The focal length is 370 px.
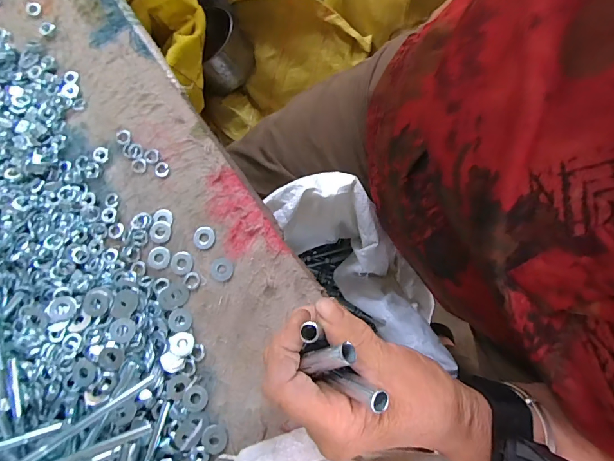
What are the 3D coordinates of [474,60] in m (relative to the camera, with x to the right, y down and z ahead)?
(0.092, -0.093, 0.203)

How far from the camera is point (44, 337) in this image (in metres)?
0.28

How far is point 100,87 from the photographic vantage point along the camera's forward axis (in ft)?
1.11

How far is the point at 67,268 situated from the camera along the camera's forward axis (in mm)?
299

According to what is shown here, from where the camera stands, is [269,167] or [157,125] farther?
[269,167]

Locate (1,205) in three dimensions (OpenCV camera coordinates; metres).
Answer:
(-0.249, -0.020, 0.302)

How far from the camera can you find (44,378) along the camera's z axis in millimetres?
271

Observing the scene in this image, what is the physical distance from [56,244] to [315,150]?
0.919 feet

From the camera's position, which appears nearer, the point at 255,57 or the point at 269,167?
the point at 269,167

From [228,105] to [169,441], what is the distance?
653mm

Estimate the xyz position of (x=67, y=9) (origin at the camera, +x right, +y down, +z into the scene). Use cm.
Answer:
(-23.2, -21.4, 35.9)

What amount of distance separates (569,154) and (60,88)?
396 millimetres

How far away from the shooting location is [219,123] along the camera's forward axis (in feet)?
2.56

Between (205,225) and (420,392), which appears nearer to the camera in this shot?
(420,392)

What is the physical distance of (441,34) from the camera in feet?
1.04

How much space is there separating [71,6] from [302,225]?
0.32 meters

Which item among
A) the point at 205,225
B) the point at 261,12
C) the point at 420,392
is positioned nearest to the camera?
the point at 420,392

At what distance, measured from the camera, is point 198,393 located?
286mm

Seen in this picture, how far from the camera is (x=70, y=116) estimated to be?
335 mm

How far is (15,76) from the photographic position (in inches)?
13.25

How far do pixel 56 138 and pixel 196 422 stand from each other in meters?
0.27

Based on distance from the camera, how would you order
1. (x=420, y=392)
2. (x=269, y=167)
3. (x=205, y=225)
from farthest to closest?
(x=269, y=167) > (x=205, y=225) > (x=420, y=392)

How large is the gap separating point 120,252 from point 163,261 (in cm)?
3.9
